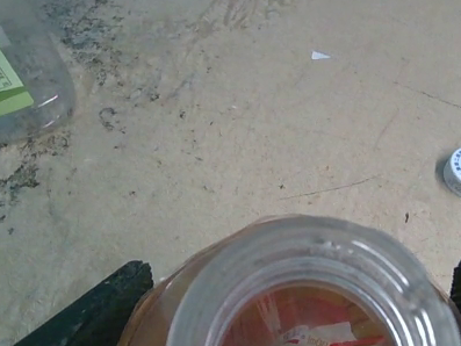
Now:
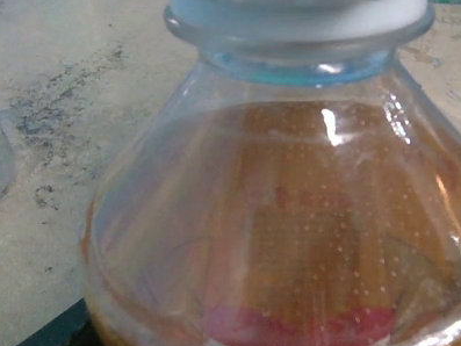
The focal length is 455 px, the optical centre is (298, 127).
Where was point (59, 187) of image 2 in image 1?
[121, 109]
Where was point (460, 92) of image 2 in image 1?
out of view
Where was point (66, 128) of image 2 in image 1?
[111, 42]
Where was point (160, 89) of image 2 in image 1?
out of view
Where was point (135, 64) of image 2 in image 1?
out of view
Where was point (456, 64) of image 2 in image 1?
out of view
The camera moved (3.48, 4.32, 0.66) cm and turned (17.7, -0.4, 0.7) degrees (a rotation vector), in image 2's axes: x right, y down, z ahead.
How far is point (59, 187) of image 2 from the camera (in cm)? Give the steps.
Match in image 1: (121, 109)
Lens distortion: small
With the camera's turn undone = (121, 109) rotated by (-17.7, 0.4, -0.7) degrees = (119, 255)
Parallax in y = 255 − 187 = 68 px
Pixels from centre = 255 − 127 = 128 px
Depth = (focal length × move down − pixels from centre × move ahead) ÷ parallax = (455 × 4.32 − 128 × 0.66) ÷ 68 = (1965.6 − 84.48) ÷ 68 = 1881.12 ÷ 68 = 27.7 cm
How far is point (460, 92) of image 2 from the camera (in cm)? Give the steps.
Match in image 1: out of view, so can't triangulate
Depth ≈ 38.2 cm
